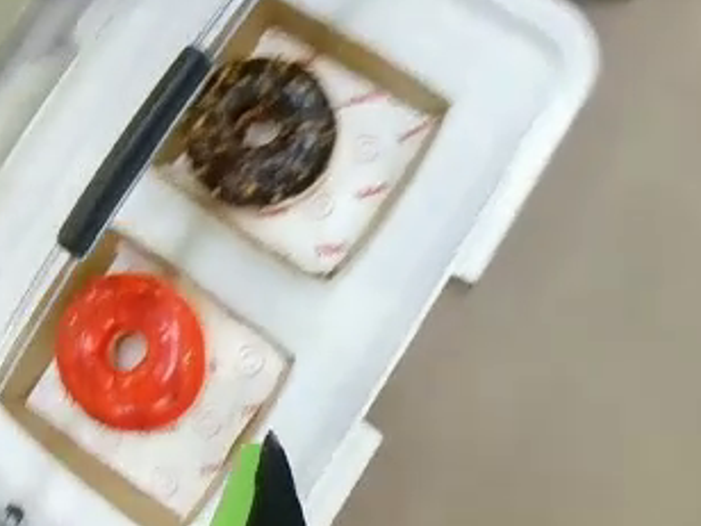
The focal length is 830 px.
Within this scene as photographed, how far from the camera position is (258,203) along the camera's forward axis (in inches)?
18.68

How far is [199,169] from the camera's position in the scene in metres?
0.477

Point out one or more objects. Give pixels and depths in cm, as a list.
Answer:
- chocolate donut (262, 130): 47.9 cm
- red donut (130, 349): 47.3 cm

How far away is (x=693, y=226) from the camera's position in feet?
1.601

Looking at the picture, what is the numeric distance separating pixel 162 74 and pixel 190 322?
176 mm

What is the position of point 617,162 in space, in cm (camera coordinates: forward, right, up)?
(49.6, 16.7, 6.2)

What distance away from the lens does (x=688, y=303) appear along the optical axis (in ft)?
1.583

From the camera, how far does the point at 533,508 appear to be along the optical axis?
47.0 centimetres

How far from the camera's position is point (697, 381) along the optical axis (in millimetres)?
476

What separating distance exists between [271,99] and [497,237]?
0.155 metres

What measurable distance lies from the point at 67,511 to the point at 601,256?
0.356m

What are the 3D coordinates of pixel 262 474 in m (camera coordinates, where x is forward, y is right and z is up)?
(0.142, -0.016, -0.037)

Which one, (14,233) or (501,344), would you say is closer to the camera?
(14,233)

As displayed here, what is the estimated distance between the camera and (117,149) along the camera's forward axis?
30.1 cm

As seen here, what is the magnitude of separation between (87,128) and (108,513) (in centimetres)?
24.2

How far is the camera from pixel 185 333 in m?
0.458

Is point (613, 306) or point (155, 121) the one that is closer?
point (155, 121)
